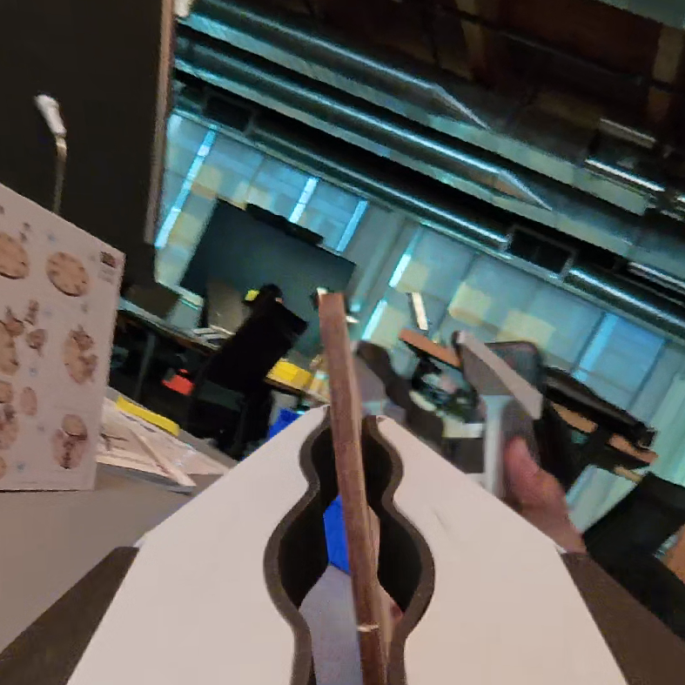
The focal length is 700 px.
How far away from the viewer does the thin wooden laser-cut sheet at pixel (356, 508) sit (centimeters)? 10.5
Is the spot at (451, 527) nearer the camera than the spot at (507, 676) is? Answer yes or no. no
I need to know if the spot at (152, 476) is closer than 40 cm to the camera. Answer yes or no. no
Along the viewing direction, how far away is the spot at (132, 238) (centimeters)? 56.5
Say how far the spot at (451, 527) is from the thin wooden laser-cut sheet at pixel (356, 508). Give it in centimeters. 1.6
Given the spot at (650, 185) and the spot at (356, 406), return the one closer to the camera. spot at (356, 406)
Find the real distance, not the image one, between the spot at (132, 238) and the spot at (152, 476). Give it in centimeters. 19.5
